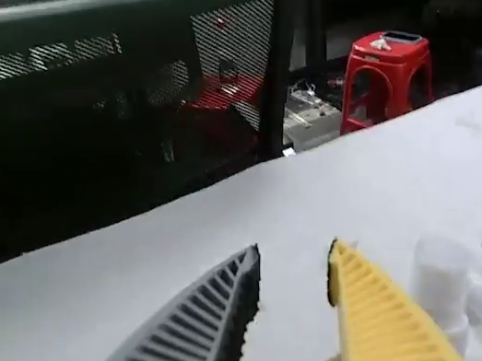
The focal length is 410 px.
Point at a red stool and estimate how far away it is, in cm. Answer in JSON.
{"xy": [389, 70], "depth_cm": 167.8}
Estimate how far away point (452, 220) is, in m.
0.362
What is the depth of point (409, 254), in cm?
33.6
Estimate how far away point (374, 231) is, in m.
0.359
